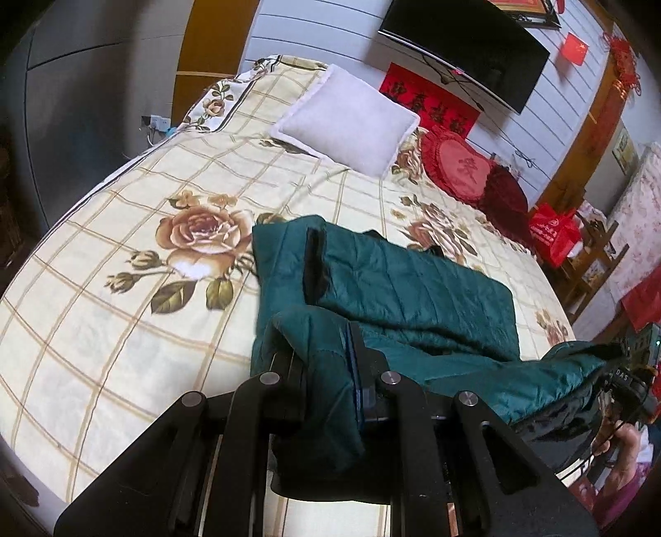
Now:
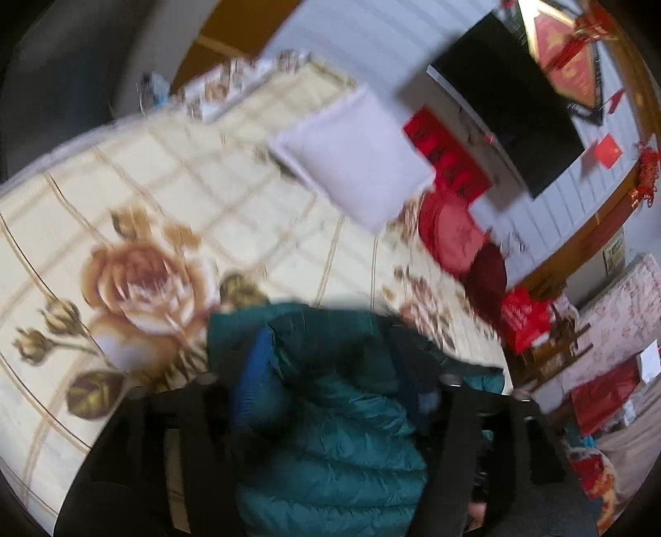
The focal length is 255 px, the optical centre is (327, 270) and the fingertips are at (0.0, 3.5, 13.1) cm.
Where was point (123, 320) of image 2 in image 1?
[191, 251]
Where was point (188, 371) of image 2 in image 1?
[241, 268]
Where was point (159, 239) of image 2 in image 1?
[207, 205]
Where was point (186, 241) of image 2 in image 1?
[227, 203]
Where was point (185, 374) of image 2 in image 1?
[239, 270]
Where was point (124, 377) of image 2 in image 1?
[195, 282]
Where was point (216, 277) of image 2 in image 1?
[253, 217]
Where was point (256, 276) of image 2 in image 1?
[282, 211]
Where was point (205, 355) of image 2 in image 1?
[251, 257]
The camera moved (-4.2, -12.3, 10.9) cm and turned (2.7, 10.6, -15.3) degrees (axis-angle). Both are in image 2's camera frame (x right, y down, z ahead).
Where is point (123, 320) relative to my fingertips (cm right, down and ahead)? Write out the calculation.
In image 1: (191, 251)
Lens distortion: too large to triangulate
Estimated depth ≈ 19.0 cm
Right of the camera ≈ -20.3 cm
Down from the camera ≈ 5.0 cm
From the fingertips = (right, down, depth) - fingertips = (-20.3, 5.0, 19.0) - (0.0, 3.5, 13.1) = (-20.3, 1.5, 5.9) cm
Is that point where the fingertips would close? no
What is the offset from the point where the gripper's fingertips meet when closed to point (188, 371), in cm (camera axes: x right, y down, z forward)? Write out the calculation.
In image 1: (241, 268)
Lens distortion: too large to triangulate
Estimated depth ≈ 20.4 cm
Right of the camera ≈ -13.3 cm
Down from the camera ≈ 9.8 cm
From the fingertips = (right, down, depth) - fingertips = (-13.3, 9.8, 20.4) - (0.0, 3.5, 13.1) = (-13.3, 6.3, 7.3) cm
Is that point where the fingertips would close? no
